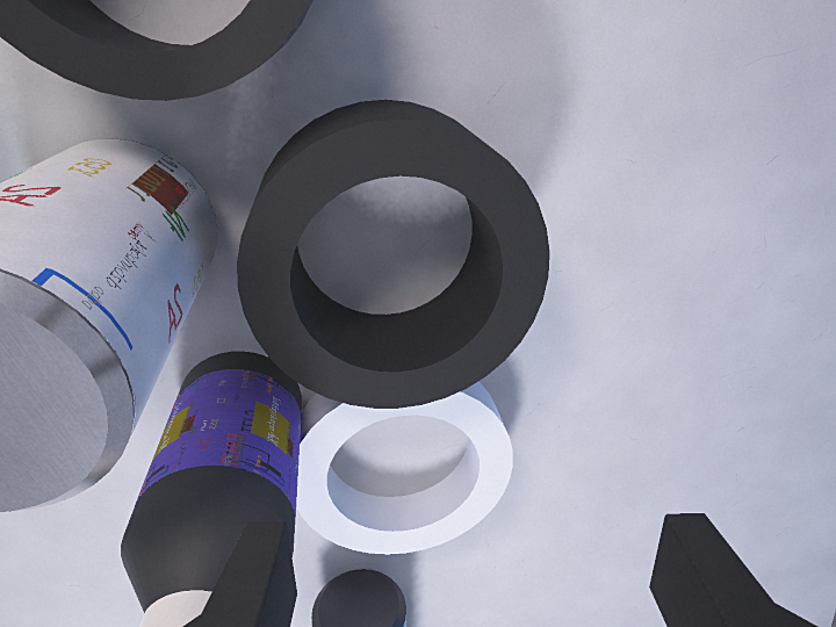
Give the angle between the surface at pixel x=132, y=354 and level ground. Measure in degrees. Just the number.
90
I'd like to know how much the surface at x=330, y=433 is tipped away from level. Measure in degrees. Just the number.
0
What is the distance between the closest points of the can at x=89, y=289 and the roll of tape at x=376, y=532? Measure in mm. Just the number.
77
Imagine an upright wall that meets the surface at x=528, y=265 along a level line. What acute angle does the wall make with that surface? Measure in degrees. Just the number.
90
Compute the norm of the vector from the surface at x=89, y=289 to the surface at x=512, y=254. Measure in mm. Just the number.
132
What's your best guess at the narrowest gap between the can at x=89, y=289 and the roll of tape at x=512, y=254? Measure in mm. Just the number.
13
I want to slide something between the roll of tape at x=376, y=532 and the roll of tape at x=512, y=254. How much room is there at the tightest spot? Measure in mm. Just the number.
6
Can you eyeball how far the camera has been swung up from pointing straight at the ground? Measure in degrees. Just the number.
29
